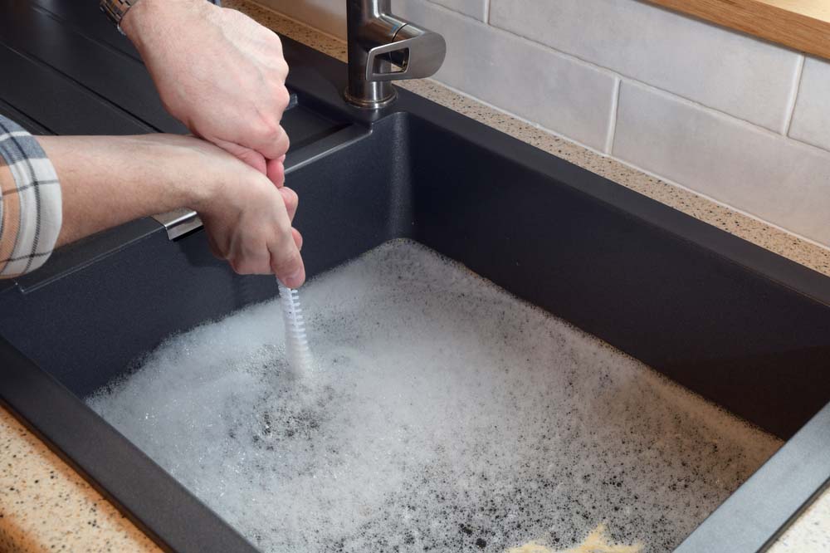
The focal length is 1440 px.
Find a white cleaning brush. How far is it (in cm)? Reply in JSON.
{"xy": [295, 330], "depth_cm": 122.9}
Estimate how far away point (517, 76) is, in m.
1.364
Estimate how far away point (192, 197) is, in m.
1.053
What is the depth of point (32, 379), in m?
1.038
